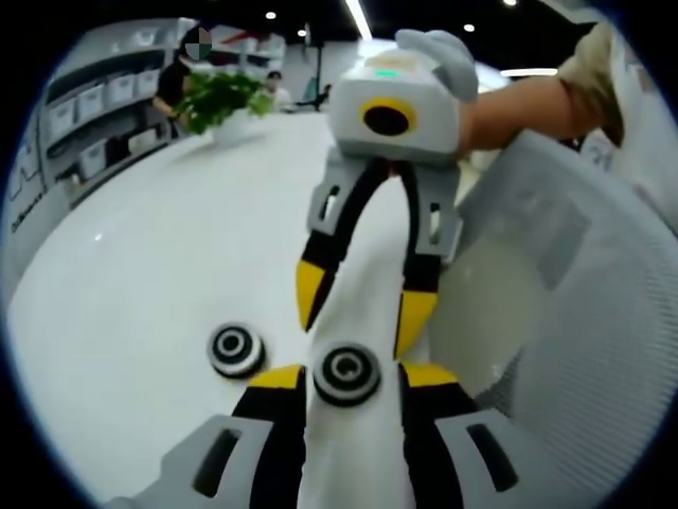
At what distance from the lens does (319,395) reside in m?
0.131

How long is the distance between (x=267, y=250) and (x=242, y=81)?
0.660 meters

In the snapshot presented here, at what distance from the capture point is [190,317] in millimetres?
162

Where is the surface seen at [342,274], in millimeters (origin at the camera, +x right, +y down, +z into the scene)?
(-5, 13, 221)

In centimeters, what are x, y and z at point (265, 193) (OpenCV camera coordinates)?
(-13.6, -11.1, 34.2)

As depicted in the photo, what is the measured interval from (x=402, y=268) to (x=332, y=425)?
6.53 inches

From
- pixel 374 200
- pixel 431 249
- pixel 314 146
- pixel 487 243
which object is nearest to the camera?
pixel 431 249

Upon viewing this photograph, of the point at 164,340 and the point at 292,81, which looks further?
the point at 292,81

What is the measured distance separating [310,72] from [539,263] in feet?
16.551

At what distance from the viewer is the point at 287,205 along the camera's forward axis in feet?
1.036

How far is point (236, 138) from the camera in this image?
25.07 inches

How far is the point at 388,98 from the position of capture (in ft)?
0.270

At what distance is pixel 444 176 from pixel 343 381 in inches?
5.65

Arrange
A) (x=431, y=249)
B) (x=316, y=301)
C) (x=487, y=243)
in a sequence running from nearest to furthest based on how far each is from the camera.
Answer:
(x=431, y=249)
(x=316, y=301)
(x=487, y=243)

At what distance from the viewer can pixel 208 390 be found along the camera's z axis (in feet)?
0.392

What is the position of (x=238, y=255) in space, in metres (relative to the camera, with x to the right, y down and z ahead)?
(-0.120, -0.006, 0.229)

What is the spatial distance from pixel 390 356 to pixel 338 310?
0.193 ft

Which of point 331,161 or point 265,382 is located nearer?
point 265,382

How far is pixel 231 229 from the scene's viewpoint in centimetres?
26.4

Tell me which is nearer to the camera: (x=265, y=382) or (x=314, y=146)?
(x=265, y=382)

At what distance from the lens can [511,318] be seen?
0.149 meters

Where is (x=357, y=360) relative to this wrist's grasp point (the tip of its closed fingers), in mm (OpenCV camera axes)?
(3, 6, 21)

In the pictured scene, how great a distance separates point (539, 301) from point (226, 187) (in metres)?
0.479

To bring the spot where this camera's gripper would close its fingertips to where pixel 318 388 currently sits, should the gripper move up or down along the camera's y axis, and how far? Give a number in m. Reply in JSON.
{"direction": "down", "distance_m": 0.023}

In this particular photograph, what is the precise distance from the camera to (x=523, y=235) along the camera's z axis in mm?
159

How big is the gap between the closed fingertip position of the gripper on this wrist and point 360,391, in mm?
25

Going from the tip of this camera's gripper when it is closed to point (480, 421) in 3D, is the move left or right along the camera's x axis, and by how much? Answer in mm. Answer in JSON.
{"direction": "right", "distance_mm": 38}
